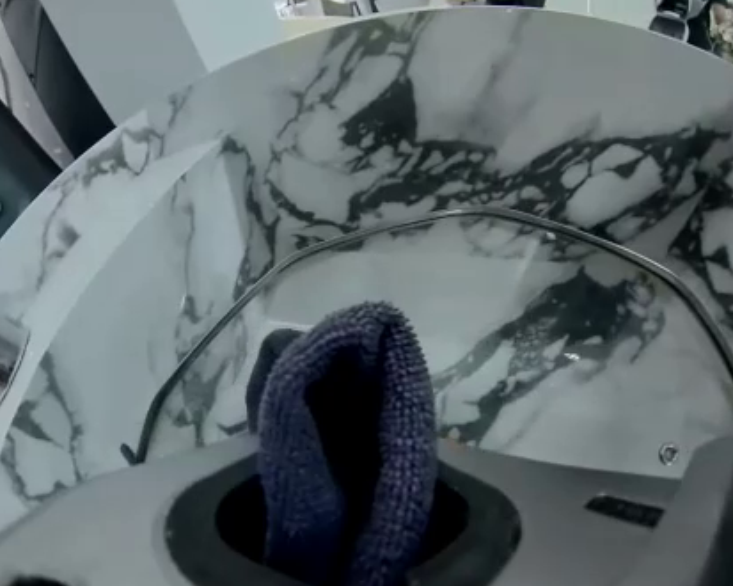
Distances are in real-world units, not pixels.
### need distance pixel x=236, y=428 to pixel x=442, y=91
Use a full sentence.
The real-world distance between pixel x=236, y=428 and pixel x=442, y=91 is approximately 24.3cm.

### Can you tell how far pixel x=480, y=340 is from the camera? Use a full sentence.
Seen from the camera, pixel x=480, y=340 lies at a depth of 17.1cm.

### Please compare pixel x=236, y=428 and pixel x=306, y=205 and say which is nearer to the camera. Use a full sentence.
Of pixel x=236, y=428 and pixel x=306, y=205, nearest the camera position is pixel x=236, y=428.

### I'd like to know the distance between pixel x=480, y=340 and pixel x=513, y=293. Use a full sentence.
Pixel x=480, y=340 and pixel x=513, y=293 sit about 4.5cm from each other.

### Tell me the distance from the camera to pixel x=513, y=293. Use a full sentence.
By my estimate, pixel x=513, y=293 is 18.3cm from the camera.

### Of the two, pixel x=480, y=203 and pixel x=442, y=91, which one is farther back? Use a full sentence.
Between pixel x=480, y=203 and pixel x=442, y=91, the greater distance from the camera belongs to pixel x=480, y=203.

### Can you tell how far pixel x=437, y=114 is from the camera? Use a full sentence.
The camera is separated from pixel x=437, y=114 by 12.9cm.

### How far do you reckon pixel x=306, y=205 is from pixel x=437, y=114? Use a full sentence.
A string stretched from pixel x=306, y=205 to pixel x=437, y=114 would measure 12.0cm.

